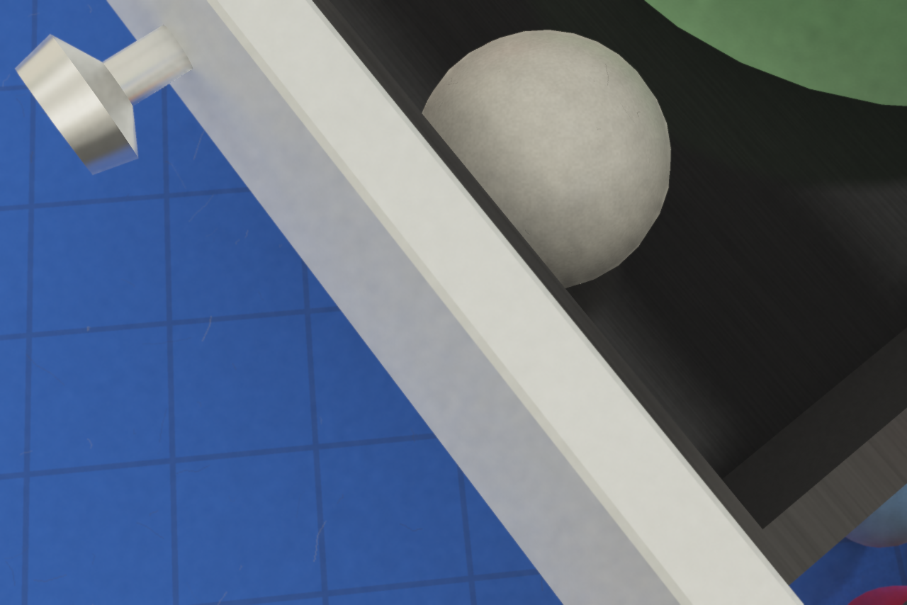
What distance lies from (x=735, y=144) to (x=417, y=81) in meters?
0.083

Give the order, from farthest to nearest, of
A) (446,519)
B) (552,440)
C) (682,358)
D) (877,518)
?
(446,519) > (877,518) > (682,358) > (552,440)

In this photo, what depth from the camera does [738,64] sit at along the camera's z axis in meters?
0.261

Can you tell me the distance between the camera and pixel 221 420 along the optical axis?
1.189 ft

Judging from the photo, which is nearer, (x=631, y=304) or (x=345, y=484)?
(x=631, y=304)

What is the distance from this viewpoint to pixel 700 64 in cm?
26.0

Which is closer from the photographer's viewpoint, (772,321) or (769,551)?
(769,551)

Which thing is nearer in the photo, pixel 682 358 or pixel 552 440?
pixel 552 440

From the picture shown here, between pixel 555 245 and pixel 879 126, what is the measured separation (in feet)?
0.369

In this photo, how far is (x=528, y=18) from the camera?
0.262 m

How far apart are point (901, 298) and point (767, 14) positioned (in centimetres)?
7.9

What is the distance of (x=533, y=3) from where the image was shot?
26.4 centimetres

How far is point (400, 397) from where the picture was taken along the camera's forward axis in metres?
0.367

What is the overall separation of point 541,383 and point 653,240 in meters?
0.129

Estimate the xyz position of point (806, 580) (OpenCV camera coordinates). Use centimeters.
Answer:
(12.6, 9.9, 35.4)

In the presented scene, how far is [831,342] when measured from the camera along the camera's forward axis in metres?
0.241

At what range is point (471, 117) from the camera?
0.197m

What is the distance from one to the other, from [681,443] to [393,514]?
0.224 meters

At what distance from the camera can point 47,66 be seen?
181 millimetres

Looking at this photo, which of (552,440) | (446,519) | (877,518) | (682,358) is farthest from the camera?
(446,519)

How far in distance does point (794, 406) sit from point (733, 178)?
5.9cm

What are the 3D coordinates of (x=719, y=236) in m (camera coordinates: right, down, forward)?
(0.066, -0.016, 0.247)

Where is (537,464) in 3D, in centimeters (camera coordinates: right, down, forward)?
(1.2, 2.3, 14.3)
